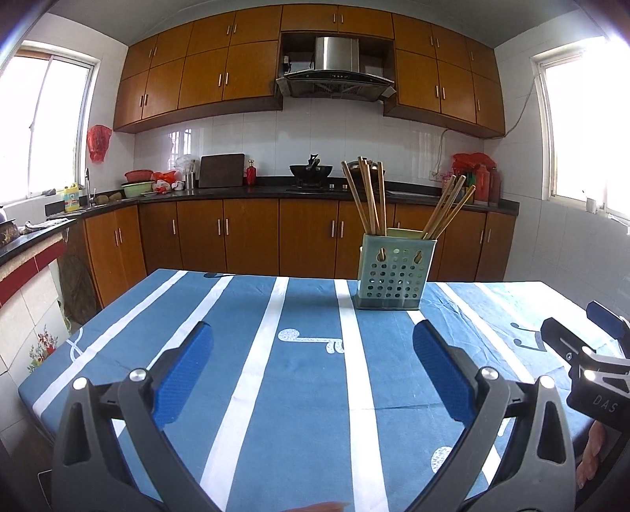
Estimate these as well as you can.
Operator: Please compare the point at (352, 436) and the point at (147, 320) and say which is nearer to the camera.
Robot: The point at (352, 436) is nearer.
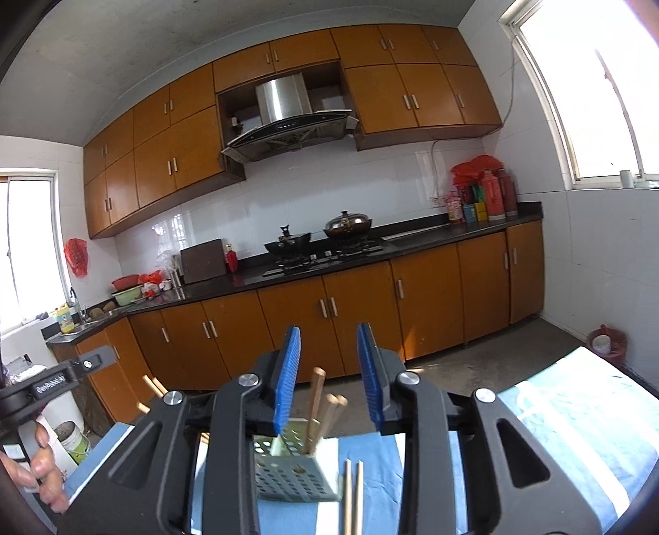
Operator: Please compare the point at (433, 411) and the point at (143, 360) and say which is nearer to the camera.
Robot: The point at (433, 411) is nearer.
